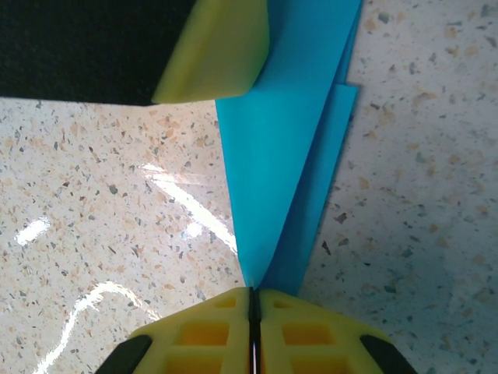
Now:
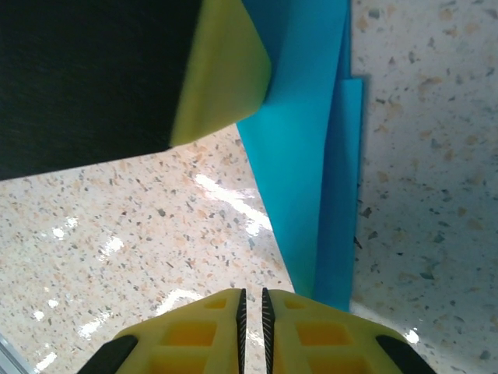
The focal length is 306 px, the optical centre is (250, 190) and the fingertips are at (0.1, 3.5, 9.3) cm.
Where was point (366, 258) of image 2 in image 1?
[333, 265]
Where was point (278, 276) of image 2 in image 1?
[236, 275]
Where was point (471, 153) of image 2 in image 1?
[452, 173]
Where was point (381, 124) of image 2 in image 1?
[372, 129]
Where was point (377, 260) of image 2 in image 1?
[344, 268]
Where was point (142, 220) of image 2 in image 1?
[87, 194]
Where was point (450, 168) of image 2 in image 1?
[430, 184]
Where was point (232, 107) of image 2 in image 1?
[225, 78]
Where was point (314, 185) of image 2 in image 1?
[291, 181]
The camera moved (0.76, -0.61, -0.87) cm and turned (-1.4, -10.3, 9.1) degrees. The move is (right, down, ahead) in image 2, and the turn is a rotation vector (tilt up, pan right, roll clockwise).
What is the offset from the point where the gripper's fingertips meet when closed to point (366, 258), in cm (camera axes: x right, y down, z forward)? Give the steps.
Match in image 1: (333, 265)
Lens distortion: small
Corrected for the turn = (333, 265) rotated by (1.4, 10.3, -9.1) degrees = (406, 243)
Parallax in x = 406 − 366 = 40 px
Pixels from centre = 406 − 250 = 156 px
Depth = (focal length × move right − pixels from centre × move ahead) ÷ parallax = (306 × 0.76 − 156 × (-0.87)) ÷ 40 = (232.56 − (-135.72)) ÷ 40 = 368.28 ÷ 40 = 9.2 cm
Right of the camera = (x − centre x) × depth ÷ focal length = (366 − 250) × 9.2 ÷ 306 = 3.5 cm
Down from the camera = (y − centre y) × depth ÷ focal length = (258 − 190) × 9.2 ÷ 306 = 2.0 cm
Offset = (right, down, depth) − fingertips = (3.5, 2.0, 9.2) − (0.1, 3.5, 9.3) = (3.4, -1.5, -0.1) cm
Would closing now pinch that exact spot? maybe
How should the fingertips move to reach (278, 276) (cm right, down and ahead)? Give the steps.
Match in image 1: (236, 275)
Lens distortion: small
Corrected for the turn = (236, 275) rotated by (1.4, 10.3, -9.1) degrees = (304, 265)
Parallax in x = 304 − 278 = 26 px
Pixels from centre = 304 − 250 = 54 px
Depth = (focal length × move right − pixels from centre × move ahead) ÷ parallax = (306 × 0.76 − 54 × (-0.87)) ÷ 26 = (232.56 − (-46.98)) ÷ 26 = 279.54 ÷ 26 = 10.8 cm
Right of the camera = (x − centre x) × depth ÷ focal length = (278 − 250) × 10.8 ÷ 306 = 1.0 cm
Down from the camera = (y − centre y) × depth ÷ focal length = (276 − 190) × 10.8 ÷ 306 = 3.0 cm
Offset = (right, down, depth) − fingertips = (1.0, 3.0, 10.8) − (0.1, 3.5, 9.3) = (0.9, -0.5, 1.5) cm
Would closing now pinch that exact spot? no
